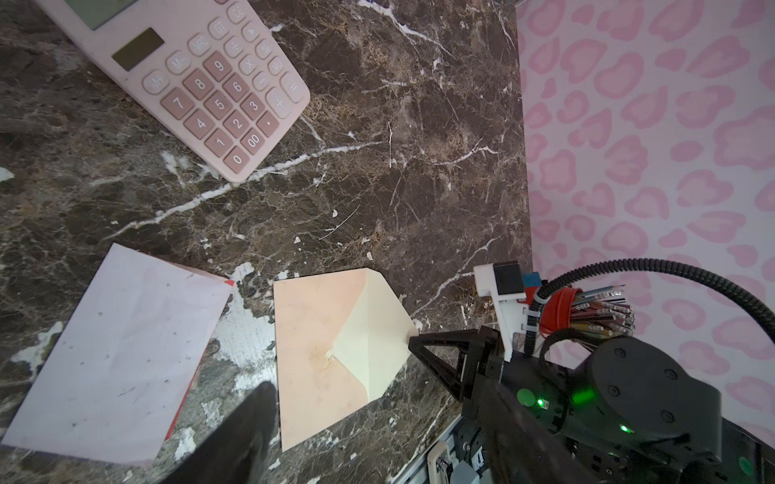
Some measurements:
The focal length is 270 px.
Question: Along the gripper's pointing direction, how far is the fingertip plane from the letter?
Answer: approximately 80 mm

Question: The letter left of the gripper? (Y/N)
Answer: Y

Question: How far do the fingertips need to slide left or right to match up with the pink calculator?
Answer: left by 131 mm

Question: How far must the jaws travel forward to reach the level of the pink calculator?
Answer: approximately 175 mm

